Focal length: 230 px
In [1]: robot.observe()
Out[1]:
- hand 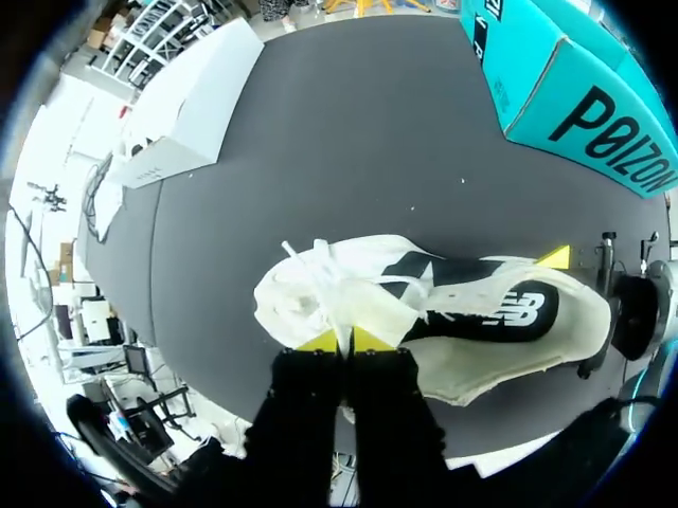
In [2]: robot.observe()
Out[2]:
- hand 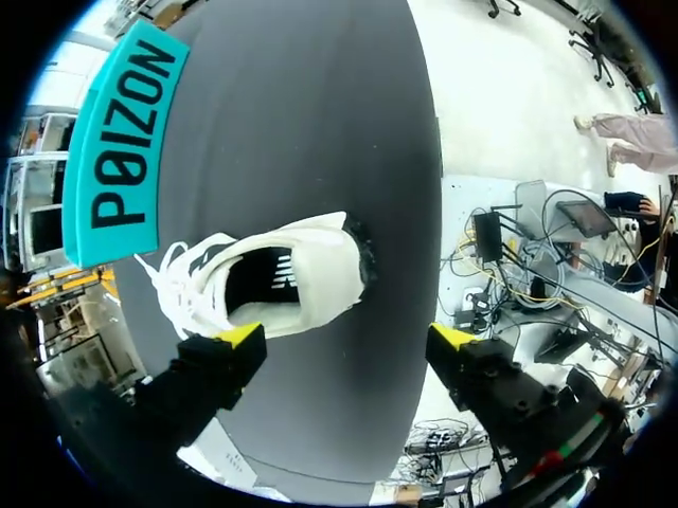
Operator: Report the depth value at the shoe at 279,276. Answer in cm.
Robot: 19.9 cm
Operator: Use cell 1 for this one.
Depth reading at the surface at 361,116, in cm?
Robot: 22.5 cm
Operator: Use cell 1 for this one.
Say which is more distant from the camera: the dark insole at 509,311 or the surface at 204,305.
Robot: the surface at 204,305
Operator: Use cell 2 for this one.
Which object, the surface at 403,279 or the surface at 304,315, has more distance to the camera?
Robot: the surface at 403,279
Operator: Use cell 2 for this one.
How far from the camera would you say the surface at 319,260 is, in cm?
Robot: 12.0 cm
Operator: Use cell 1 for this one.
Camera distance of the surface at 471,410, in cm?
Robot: 17.1 cm
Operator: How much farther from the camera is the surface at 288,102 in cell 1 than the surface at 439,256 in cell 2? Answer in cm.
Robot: 4.3 cm
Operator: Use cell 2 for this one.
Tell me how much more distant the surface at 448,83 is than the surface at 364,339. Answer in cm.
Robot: 53.1 cm
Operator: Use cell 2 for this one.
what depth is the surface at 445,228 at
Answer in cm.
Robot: 82.1 cm
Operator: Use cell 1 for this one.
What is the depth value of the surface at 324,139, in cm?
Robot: 23.5 cm
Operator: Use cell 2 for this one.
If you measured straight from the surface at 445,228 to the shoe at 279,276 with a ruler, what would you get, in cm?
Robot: 78.6 cm
